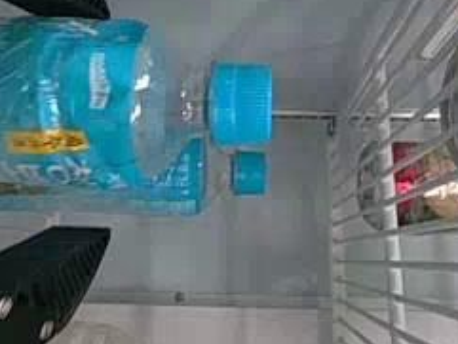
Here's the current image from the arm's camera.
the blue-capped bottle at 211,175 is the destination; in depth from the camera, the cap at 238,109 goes farther
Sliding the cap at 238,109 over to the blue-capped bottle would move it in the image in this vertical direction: down.
